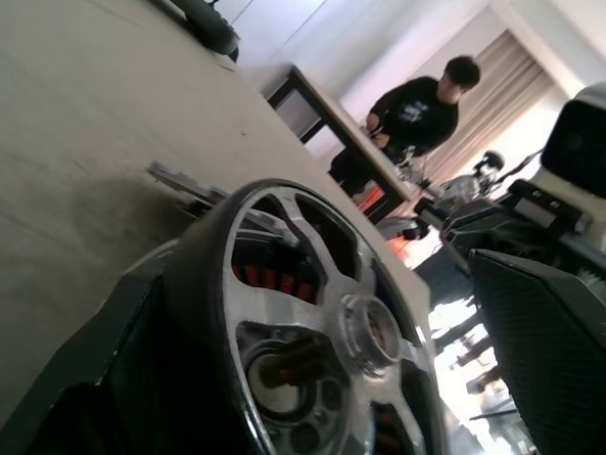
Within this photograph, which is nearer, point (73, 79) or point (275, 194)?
point (275, 194)

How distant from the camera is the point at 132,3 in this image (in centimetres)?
33.5

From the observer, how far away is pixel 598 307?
0.068 m

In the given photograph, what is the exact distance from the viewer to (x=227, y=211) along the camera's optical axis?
0.091 meters

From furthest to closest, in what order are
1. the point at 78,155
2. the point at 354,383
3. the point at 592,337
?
the point at 78,155 → the point at 354,383 → the point at 592,337

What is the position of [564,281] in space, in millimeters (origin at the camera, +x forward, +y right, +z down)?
(75, 49, 10)

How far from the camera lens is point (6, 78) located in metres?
0.145

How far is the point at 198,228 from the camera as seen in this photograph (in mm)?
91

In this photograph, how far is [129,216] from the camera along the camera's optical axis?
0.149 m

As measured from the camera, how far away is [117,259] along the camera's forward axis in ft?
0.428

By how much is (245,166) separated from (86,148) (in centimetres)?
14.0

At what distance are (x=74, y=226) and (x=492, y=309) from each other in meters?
0.123

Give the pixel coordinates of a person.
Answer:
(419, 110)

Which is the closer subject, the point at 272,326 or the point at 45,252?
the point at 272,326

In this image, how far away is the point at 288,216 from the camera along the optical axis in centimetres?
11.0

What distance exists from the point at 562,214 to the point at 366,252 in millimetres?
123

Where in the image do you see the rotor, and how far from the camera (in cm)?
[327,315], 9.3 cm

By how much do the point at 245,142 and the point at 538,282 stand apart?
10.87 inches

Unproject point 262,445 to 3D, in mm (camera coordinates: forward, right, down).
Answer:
(62, -6, 34)
